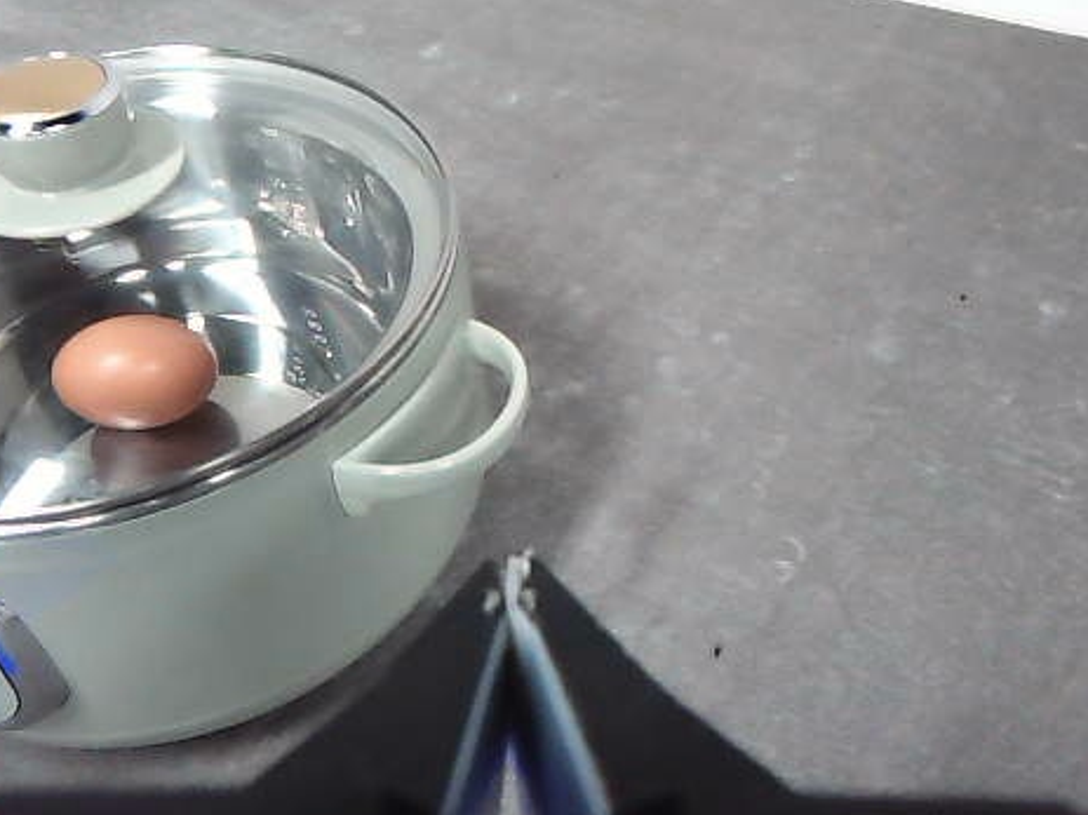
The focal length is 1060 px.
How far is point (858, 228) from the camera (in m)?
0.555
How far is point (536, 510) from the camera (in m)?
0.437
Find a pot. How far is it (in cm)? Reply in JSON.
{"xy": [15, 567], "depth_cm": 28.0}
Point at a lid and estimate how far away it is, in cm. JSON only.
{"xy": [292, 231], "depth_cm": 42.9}
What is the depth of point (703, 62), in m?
0.679
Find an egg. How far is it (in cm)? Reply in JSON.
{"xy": [135, 372], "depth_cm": 39.0}
